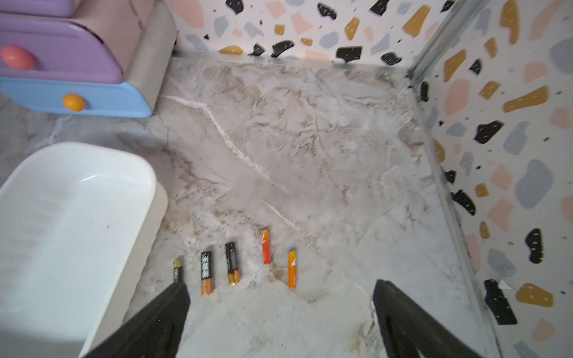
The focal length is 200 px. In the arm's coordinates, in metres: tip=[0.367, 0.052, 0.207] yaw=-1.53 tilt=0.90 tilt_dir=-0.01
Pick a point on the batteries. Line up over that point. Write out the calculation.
Batteries: pixel (206, 272)
Spot straight below the gripper: (274, 283)
Error right in the picture ~ -0.088 m
Error up in the picture ~ 0.012 m
Picture right, in the arm's axes = (cos(yaw), sin(yaw)) = (cos(-1.53), sin(-1.53)) = (0.041, -0.999)
Picture up, in the arm's axes = (-sin(yaw), cos(yaw)) = (0.999, 0.041)
Move = error right * picture right + error up * picture up = -0.088 * (0.041, -0.999) + 0.012 * (0.999, 0.041) = (0.008, 0.088) m
Goal = tip + move = (0.367, 0.052) + (0.008, 0.088) = (0.375, 0.140) m
Distance to move = sqrt(0.008**2 + 0.088**2) = 0.088 m
Lined up before moving (within 0.02 m)? 0.088 >= 0.02, so no
